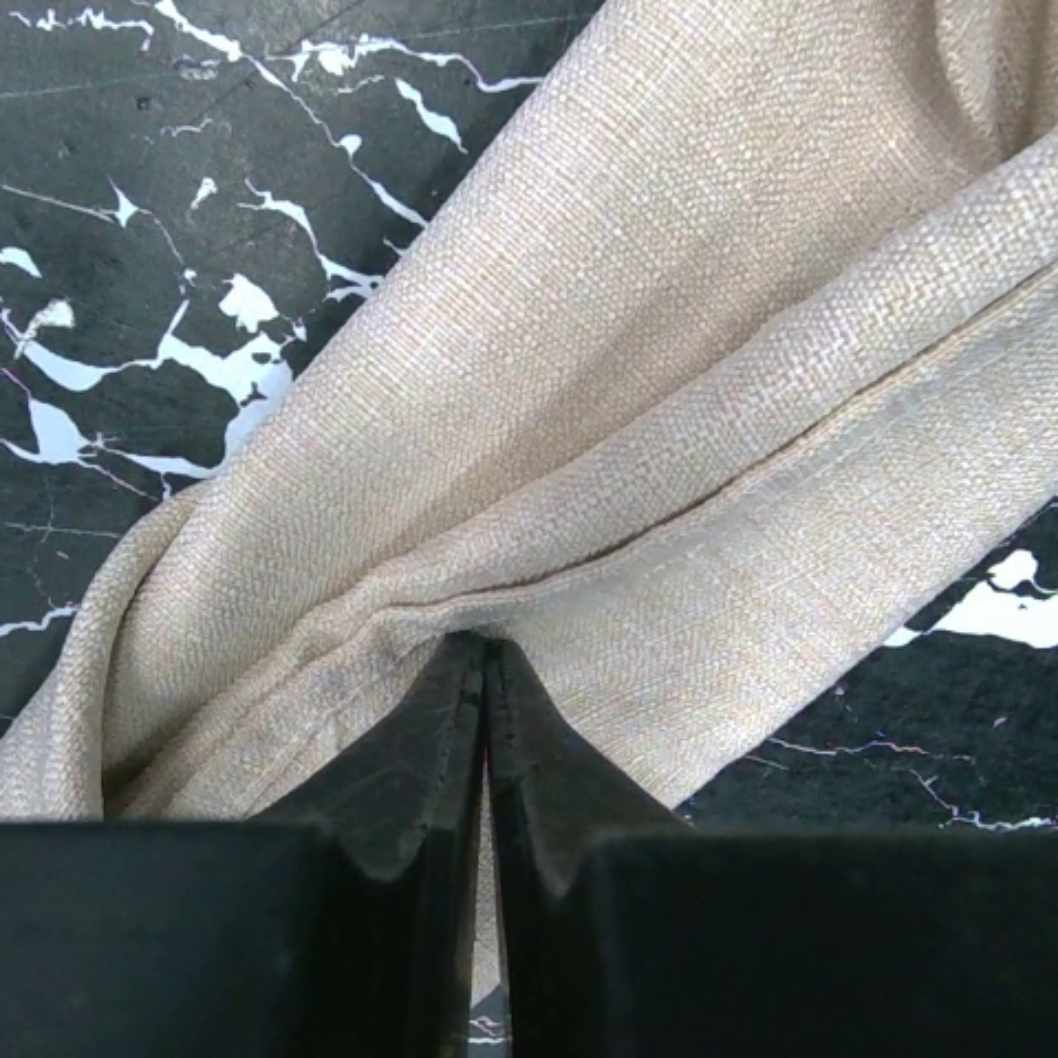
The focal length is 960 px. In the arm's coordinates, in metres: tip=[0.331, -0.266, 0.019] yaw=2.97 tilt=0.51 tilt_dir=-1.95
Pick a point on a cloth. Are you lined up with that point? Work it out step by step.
Cloth: at (633, 446)
Spot straight below the gripper: (476, 630)
Offset right in the picture ≈ 0.018 m
Offset up in the picture ≈ 0.038 m
Picture right, in the arm's axes = (cos(yaw), sin(yaw)) = (cos(2.97), sin(2.97)) = (-0.985, 0.171)
Picture up, in the arm's axes = (-sin(yaw), cos(yaw)) = (-0.171, -0.985)
Move = offset right × picture right + offset up × picture up = 0.018 × (-0.985, 0.171) + 0.038 × (-0.171, -0.985) = (-0.024, -0.034) m
Goal = tip + move = (0.331, -0.266) + (-0.024, -0.034) = (0.307, -0.300) m
Distance to move = √((-0.024)² + (-0.034)²) = 0.042 m
Lined up (within 0.02 m)? 0.042 ≥ 0.02, so no
